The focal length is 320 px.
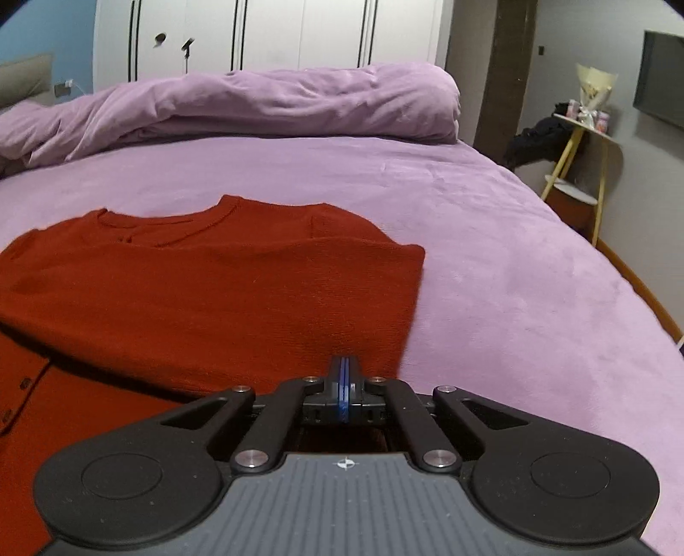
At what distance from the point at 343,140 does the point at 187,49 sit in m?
1.673

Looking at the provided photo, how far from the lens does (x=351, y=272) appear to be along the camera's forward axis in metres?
0.209

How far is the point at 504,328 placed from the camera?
0.191 m

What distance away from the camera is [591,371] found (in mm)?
160

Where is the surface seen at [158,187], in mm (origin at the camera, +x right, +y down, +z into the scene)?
(-255, -138, 354)

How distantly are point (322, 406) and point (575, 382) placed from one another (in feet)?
0.531

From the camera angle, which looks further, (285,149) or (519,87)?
(519,87)

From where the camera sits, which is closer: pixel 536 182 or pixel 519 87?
pixel 536 182

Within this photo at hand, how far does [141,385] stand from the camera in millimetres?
133

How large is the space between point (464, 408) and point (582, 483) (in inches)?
1.59

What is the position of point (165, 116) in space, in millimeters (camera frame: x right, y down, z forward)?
(-434, -413, 573)

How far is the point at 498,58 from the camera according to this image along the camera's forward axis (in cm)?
237.5

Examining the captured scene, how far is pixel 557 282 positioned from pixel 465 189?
0.207m

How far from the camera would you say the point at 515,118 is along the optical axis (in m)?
2.304

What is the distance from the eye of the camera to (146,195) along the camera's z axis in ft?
1.099

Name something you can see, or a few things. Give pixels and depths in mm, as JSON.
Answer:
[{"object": "sweater", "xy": [205, 291], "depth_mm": 194}, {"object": "purple bedspread", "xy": [491, 239], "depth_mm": 289}, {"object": "yellow-legged side table", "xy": [572, 146], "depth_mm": 1346}]

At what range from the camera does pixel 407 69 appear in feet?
2.094
